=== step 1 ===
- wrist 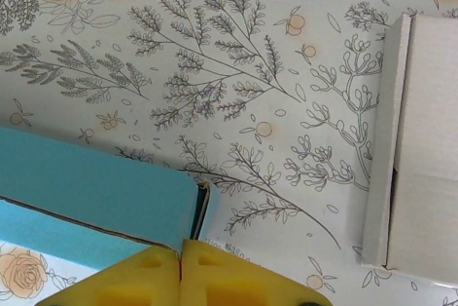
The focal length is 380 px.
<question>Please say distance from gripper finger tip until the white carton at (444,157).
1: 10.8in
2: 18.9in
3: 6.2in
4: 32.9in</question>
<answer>3</answer>
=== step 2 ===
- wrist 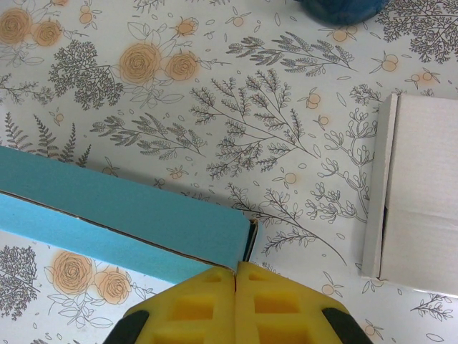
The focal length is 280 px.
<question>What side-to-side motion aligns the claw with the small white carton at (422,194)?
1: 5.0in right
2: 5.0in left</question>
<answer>1</answer>
